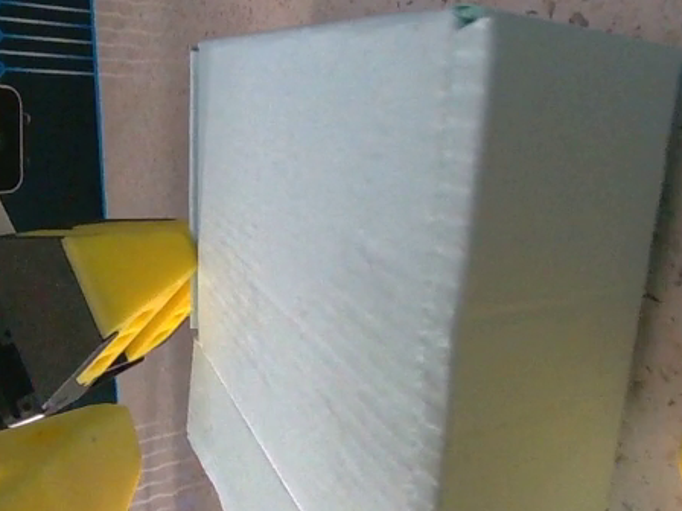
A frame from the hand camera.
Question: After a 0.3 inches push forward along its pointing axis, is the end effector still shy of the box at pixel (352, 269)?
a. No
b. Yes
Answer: b. Yes

